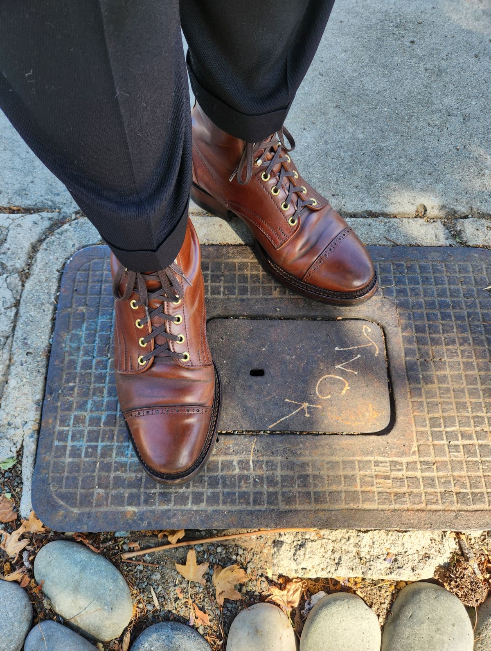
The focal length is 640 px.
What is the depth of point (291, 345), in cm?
76.4
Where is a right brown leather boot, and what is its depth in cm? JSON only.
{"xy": [165, 365], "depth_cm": 67.7}
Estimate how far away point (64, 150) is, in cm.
50.1
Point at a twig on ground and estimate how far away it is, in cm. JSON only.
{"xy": [215, 540], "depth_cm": 69.7}
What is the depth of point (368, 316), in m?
0.79
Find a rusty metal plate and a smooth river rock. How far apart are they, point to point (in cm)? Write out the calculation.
Rusty metal plate: at (302, 375), depth ≈ 75.0 cm
Smooth river rock: at (84, 588), depth ≈ 66.1 cm
Offset in the image plane ≈ 31.7 cm
Depth offset = 75.0 − 66.1 = 8.9 cm
Distance = √(offset in the image plane² + depth offset²) = √(31.7² + 8.9²) = 32.9 cm
